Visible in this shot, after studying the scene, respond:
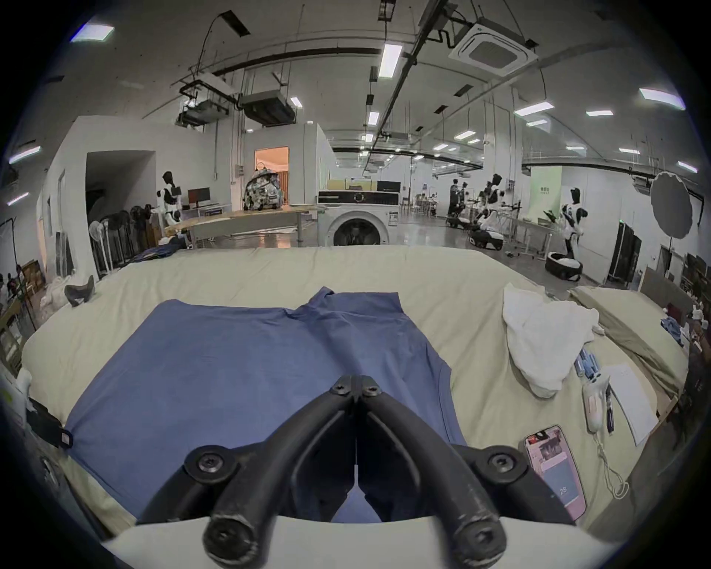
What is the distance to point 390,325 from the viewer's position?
402mm

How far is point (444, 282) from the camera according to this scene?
60.9 centimetres

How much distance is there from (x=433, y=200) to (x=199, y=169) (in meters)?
7.59

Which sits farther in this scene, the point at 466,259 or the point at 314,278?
the point at 466,259

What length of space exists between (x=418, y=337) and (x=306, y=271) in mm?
437

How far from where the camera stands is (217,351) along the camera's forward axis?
0.32 meters

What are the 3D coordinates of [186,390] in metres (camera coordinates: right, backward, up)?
(-0.268, -0.235, -0.168)

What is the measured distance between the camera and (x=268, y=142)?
5.11 meters

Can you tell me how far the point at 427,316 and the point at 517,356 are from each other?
8.25 inches

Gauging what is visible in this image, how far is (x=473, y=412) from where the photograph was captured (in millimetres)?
226

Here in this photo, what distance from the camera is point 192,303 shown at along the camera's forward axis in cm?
45.5

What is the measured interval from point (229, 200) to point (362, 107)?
579.6 centimetres

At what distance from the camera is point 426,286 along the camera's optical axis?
0.58 meters

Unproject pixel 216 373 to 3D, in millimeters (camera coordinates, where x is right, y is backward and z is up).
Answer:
(-229, -279, -147)

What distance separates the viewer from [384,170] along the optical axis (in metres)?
7.02

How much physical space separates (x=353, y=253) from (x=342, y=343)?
0.56 metres

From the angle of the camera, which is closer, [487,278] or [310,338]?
[310,338]

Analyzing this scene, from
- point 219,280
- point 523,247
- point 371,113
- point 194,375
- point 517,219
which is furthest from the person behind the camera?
point 371,113

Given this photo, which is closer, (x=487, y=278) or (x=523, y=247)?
(x=487, y=278)

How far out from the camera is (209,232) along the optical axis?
0.97 meters

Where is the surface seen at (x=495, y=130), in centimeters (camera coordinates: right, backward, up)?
(421.9, -424.5, 464.1)

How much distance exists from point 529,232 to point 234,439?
5572 mm

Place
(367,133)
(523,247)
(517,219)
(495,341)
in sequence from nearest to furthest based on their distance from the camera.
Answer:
(495,341), (517,219), (523,247), (367,133)
